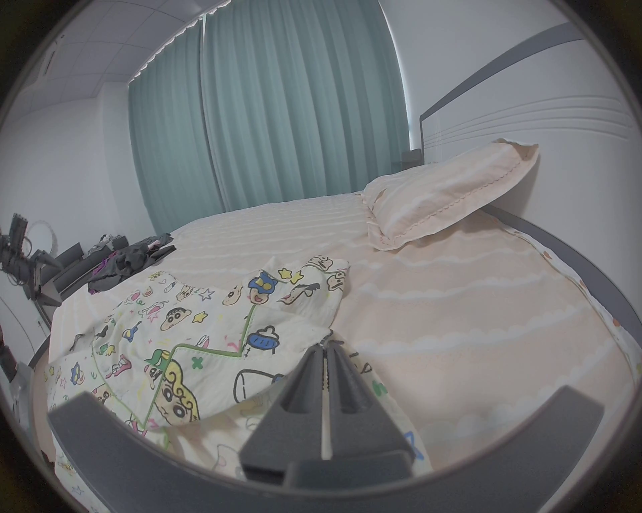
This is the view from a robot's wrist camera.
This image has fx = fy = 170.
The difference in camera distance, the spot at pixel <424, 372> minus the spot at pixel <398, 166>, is -3.7 feet.
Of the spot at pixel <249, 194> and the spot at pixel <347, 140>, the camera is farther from the spot at pixel <249, 194>.
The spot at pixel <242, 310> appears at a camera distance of 0.6 feet.
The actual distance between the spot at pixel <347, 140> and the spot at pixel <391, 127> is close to 1.2 feet.
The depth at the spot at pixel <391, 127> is 3.6 feet.
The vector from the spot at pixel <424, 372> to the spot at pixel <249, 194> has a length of 5.7 feet.
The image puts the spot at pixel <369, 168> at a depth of 4.3 feet.
